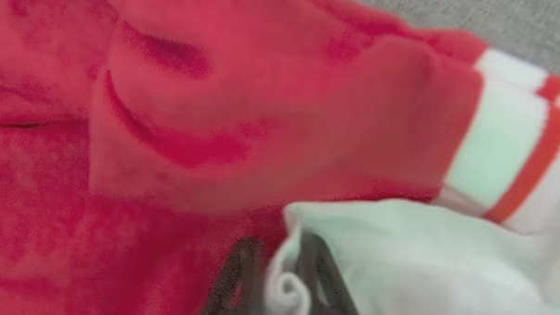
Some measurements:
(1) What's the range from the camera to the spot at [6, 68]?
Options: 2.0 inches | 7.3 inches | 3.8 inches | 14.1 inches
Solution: 3.8 inches
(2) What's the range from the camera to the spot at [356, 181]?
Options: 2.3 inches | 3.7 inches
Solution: 3.7 inches
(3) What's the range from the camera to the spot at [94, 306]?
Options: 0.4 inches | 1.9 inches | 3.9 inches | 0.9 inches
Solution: 3.9 inches
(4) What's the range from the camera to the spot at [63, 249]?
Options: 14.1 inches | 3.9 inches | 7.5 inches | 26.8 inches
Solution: 3.9 inches
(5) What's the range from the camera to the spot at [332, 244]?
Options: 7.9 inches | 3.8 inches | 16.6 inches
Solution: 3.8 inches
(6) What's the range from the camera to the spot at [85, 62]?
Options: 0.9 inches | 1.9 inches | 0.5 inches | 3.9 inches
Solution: 3.9 inches
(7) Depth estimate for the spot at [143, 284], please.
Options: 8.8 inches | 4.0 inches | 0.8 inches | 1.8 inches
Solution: 4.0 inches
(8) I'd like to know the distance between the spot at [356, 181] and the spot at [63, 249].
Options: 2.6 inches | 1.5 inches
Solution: 2.6 inches
